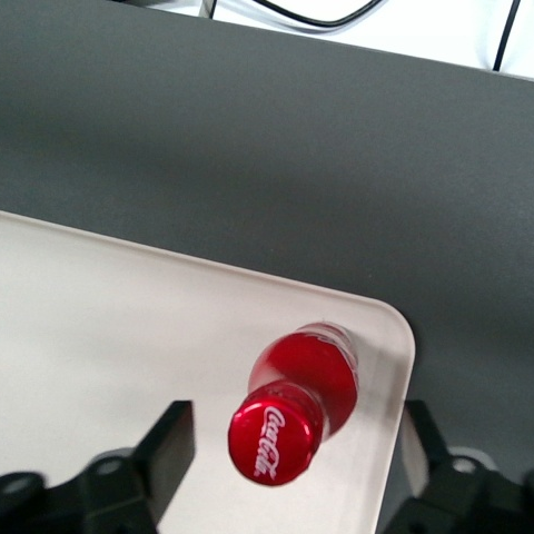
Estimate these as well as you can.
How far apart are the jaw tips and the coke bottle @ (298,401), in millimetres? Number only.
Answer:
27
